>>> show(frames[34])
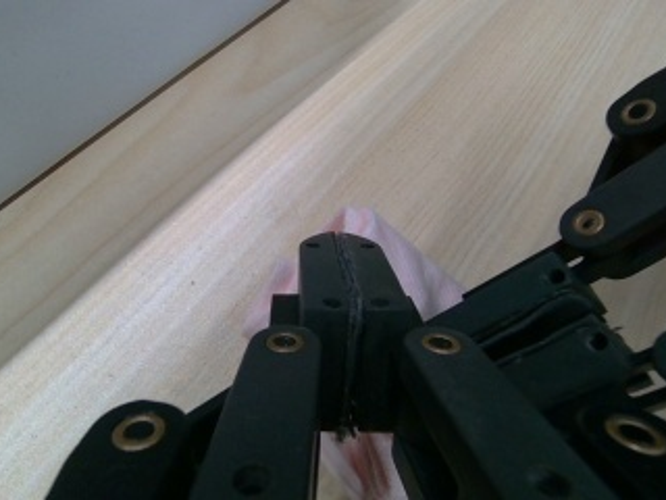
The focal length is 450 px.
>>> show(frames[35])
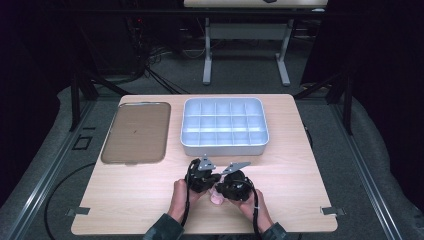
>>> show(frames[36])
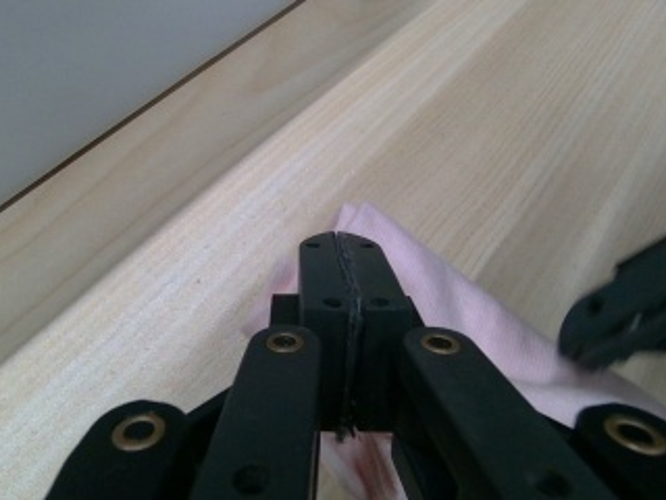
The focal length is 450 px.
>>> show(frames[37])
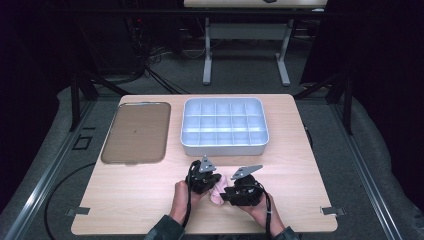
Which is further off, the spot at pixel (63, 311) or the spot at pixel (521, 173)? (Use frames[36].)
It's the spot at pixel (521, 173).

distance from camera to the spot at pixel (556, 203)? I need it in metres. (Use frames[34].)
Roughly 0.168 meters from the viewpoint.

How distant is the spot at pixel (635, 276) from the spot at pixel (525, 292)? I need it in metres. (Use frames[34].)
My estimate is 0.096 meters.

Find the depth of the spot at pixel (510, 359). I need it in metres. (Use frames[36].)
It's about 0.116 meters away.

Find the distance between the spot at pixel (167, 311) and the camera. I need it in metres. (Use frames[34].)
About 0.126 meters from the camera.

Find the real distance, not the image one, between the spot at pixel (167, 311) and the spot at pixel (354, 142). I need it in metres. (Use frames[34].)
Estimated: 0.089 meters.

